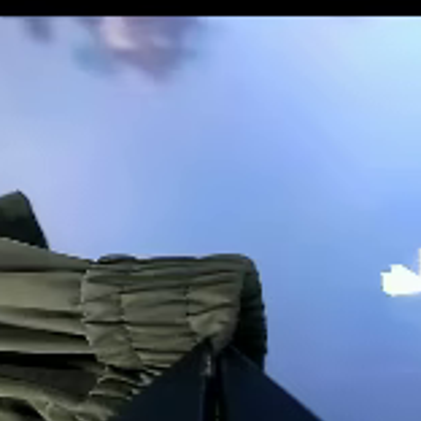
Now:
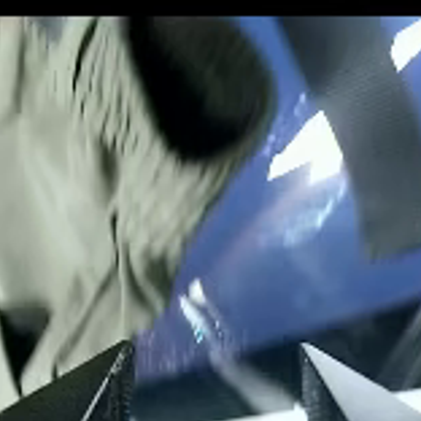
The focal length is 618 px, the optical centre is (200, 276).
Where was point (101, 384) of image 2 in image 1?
on the gripper
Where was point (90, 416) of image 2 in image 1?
on the gripper
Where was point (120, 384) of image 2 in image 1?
on the gripper
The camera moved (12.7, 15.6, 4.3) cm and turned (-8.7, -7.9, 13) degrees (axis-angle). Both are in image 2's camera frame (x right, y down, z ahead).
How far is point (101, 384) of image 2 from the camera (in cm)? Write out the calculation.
In image 1: it moves with the camera, so can't triangulate
Depth by eye ≈ 13.3 cm
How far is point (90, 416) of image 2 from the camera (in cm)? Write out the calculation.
In image 1: it moves with the camera, so can't triangulate
Depth by eye ≈ 12.6 cm
